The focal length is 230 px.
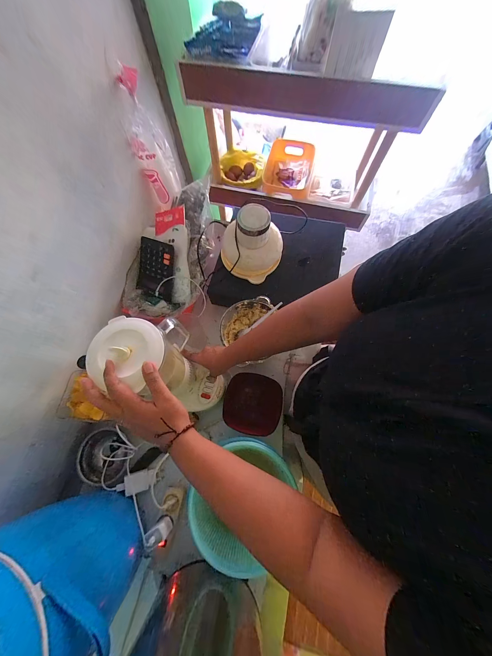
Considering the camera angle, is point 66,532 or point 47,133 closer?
point 47,133

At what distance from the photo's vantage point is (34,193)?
0.386 meters

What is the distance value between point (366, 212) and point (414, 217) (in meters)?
1.591

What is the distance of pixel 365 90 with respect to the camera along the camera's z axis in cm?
47.8

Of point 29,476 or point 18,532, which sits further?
point 29,476

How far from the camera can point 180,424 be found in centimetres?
31.7

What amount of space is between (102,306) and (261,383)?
1.506ft

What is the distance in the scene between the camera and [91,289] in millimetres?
547

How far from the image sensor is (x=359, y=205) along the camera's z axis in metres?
0.771

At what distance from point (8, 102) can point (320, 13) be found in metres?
0.592

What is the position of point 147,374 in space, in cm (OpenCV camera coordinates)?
(-14.1, 6.7, 32.6)

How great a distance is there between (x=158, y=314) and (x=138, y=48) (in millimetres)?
613

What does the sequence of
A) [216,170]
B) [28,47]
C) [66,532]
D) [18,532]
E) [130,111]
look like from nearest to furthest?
[28,47] → [18,532] → [66,532] → [130,111] → [216,170]

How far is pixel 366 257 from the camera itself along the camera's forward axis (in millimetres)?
1949

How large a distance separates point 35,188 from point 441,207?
8.588 ft

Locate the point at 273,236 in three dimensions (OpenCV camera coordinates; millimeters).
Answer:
(77, -254, 632)

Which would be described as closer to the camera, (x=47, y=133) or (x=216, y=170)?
(x=47, y=133)

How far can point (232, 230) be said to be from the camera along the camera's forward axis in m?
0.639

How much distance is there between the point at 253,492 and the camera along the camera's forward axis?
29.0 centimetres

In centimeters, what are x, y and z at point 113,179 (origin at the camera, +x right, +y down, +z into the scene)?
(-31.3, -34.9, 53.5)

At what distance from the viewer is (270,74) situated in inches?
21.23

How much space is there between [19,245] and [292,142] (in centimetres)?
92.5

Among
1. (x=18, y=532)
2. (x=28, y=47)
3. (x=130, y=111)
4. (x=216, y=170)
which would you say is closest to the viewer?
(x=28, y=47)
